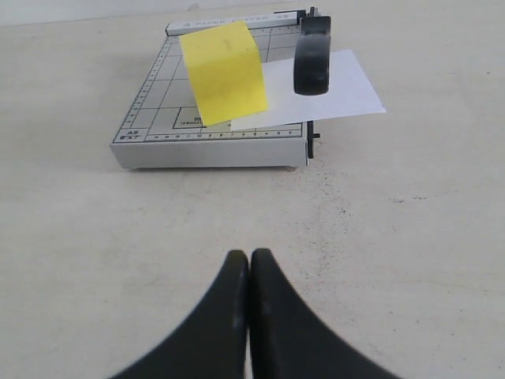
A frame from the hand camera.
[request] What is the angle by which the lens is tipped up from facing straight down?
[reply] 43 degrees
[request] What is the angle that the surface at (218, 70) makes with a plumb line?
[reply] 5 degrees
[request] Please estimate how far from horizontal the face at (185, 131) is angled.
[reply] 0 degrees
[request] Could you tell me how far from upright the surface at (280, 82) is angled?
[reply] 89 degrees
